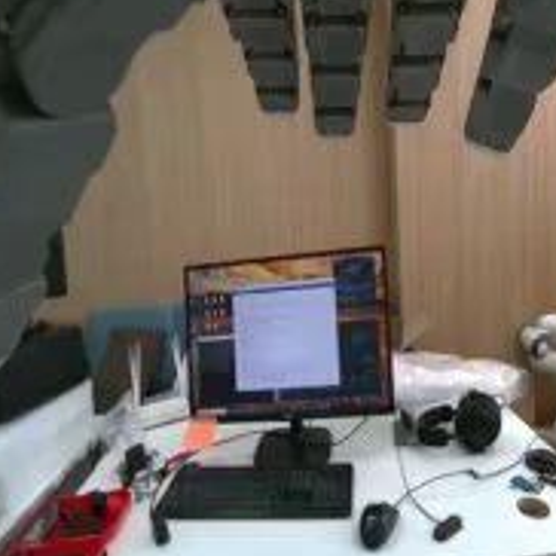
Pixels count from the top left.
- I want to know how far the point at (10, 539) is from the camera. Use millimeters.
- ~949 millimeters
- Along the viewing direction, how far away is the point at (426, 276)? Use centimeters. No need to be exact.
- ~244 centimeters
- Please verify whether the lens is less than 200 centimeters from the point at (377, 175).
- no
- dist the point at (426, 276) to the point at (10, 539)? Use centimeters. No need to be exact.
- ~213 centimeters
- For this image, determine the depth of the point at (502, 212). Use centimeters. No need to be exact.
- ~242 centimeters
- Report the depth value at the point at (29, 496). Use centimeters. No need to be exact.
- ~107 centimeters
